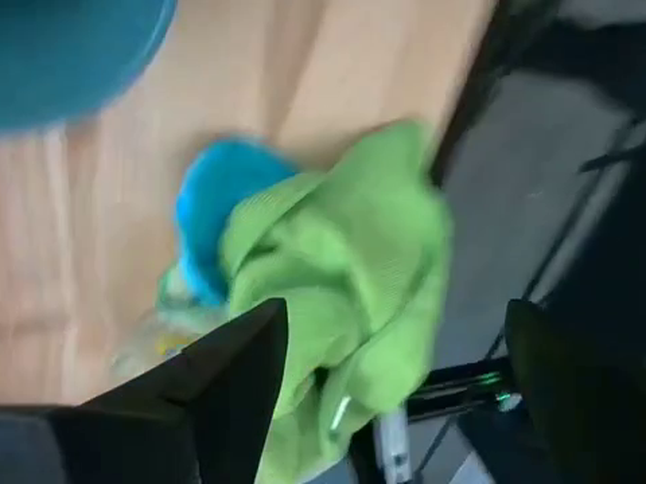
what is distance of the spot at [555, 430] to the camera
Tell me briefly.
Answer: It's 8.1 cm away.
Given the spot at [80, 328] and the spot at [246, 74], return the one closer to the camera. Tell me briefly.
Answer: The spot at [246, 74], by the look of it.
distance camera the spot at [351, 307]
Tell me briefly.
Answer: The spot at [351, 307] sits about 26.8 cm away.
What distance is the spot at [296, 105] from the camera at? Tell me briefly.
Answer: 26.4 cm, roughly.
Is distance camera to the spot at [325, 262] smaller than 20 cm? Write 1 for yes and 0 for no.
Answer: 0
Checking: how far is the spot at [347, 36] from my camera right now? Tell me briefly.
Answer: I'd estimate 24.9 cm.
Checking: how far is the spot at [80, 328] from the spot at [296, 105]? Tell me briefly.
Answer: It's about 20.6 cm.
